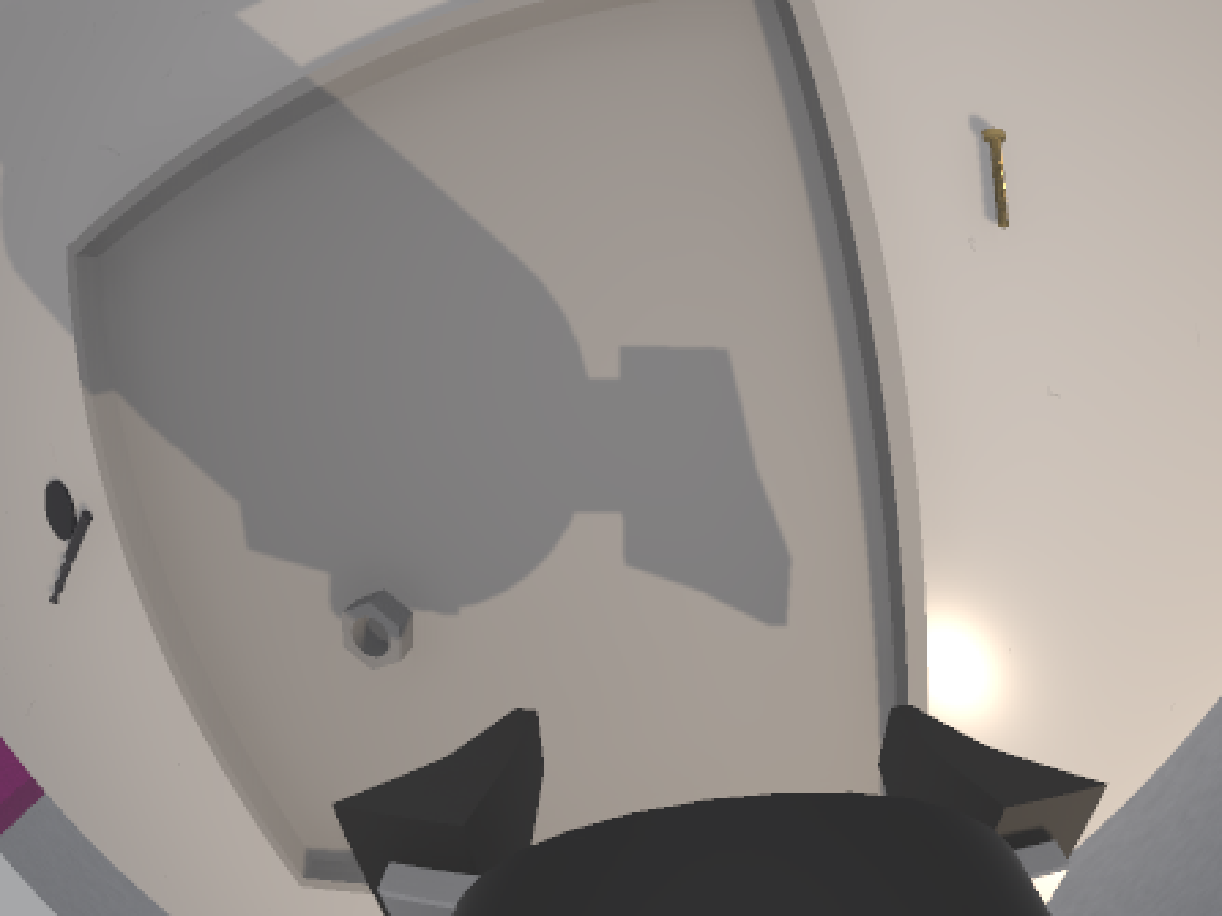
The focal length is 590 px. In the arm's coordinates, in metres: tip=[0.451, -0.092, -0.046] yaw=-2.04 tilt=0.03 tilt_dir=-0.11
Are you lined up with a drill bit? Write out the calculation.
Drill bit: at (72, 553)
Where the gripper would land: (708, 666)
Offset right in the image: about -0.219 m
Offset up in the image: about 0.021 m
Image right, in the arm's axes = (cos(yaw), sin(yaw)) = (cos(-2.04), sin(-2.04)) = (-0.452, -0.892)
Image up, in the arm's axes = (-sin(yaw), cos(yaw)) = (0.892, -0.452)
Move = offset right * image right + offset up * image up = -0.219 * (-0.452, -0.892) + 0.021 * (0.892, -0.452) = (0.118, 0.186) m
Target = tip + move = (0.451, -0.092) + (0.118, 0.186) = (0.569, 0.094) m
Length of the move = sqrt(0.118^2 + 0.186^2) = 0.220 m
Lined up (within 0.02 m)? 0.220 >= 0.02, so no
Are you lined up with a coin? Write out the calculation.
Coin: at (61, 509)
Where the gripper would land: (708, 666)
Offset right in the image: about -0.224 m
Offset up in the image: about 0.037 m
Image right, in the arm's axes = (cos(yaw), sin(yaw)) = (cos(-2.04), sin(-2.04)) = (-0.452, -0.892)
Image up, in the arm's axes = (-sin(yaw), cos(yaw)) = (0.892, -0.452)
Move = offset right * image right + offset up * image up = -0.224 * (-0.452, -0.892) + 0.037 * (0.892, -0.452) = (0.134, 0.183) m
Target = tip + move = (0.451, -0.092) + (0.134, 0.183) = (0.585, 0.091) m
Length of the move = sqrt(0.134^2 + 0.183^2) = 0.227 m
Lined up (within 0.02 m)? 0.227 >= 0.02, so no
